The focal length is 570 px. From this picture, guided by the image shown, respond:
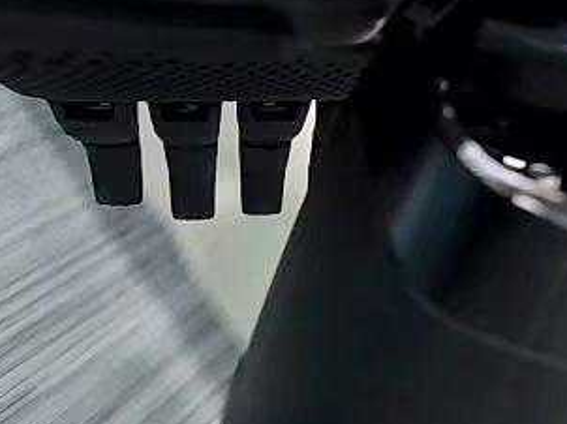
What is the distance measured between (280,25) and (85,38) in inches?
0.86

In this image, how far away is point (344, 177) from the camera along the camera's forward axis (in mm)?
63

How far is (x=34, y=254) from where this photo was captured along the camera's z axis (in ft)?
1.914

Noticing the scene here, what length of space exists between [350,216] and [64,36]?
3.7 cm

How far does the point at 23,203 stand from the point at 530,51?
61.1 cm

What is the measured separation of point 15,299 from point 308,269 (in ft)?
1.886

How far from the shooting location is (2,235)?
0.574 metres

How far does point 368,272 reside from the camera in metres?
0.060

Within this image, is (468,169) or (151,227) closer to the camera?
(468,169)

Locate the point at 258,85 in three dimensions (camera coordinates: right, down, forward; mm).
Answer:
(-4, -19, 82)

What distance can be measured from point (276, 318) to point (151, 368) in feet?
1.893

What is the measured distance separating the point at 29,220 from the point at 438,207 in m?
0.604

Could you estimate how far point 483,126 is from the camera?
0.062 m

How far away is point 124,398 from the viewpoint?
0.597 metres

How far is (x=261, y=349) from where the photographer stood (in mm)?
80

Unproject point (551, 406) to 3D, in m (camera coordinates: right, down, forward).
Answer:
(0.027, 0.019, 0.060)

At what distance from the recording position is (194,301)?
64.8cm

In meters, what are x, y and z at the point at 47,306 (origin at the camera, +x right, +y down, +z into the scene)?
(-0.240, 0.096, 0.580)

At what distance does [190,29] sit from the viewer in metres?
0.059
